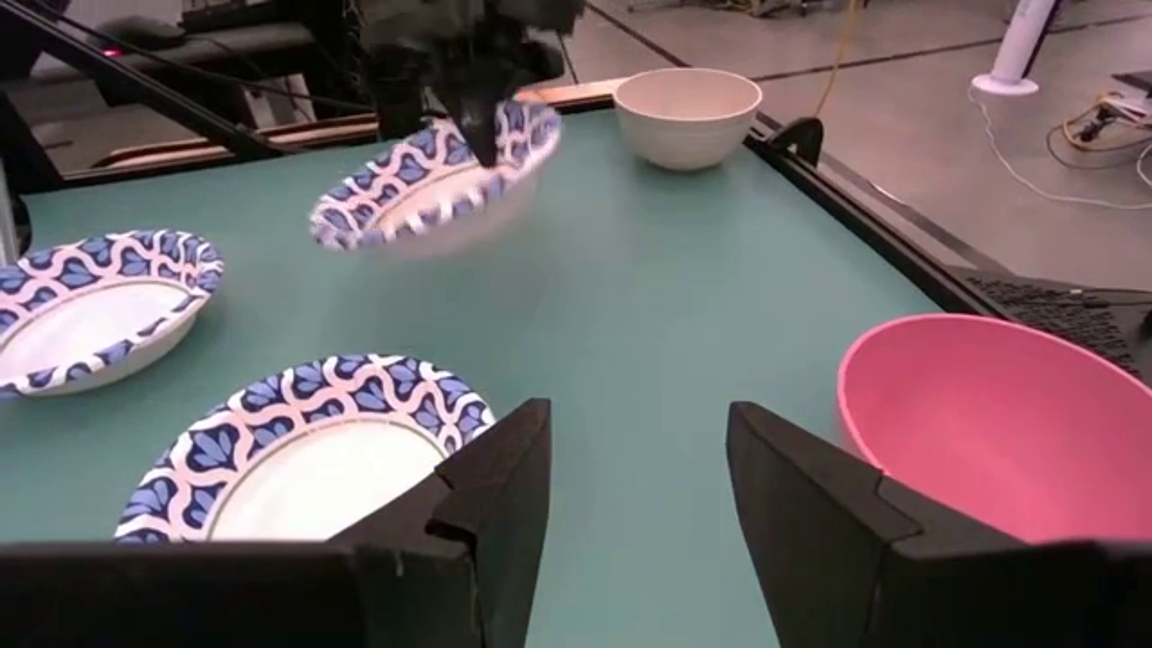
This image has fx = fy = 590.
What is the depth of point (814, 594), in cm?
7.3
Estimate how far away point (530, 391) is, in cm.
38.3
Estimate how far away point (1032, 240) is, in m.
2.50
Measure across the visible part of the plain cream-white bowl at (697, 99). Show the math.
True span ≈ 13.4 cm
Edges: (620, 119), (753, 119)
Span in the image = 753 - 620 = 133 px
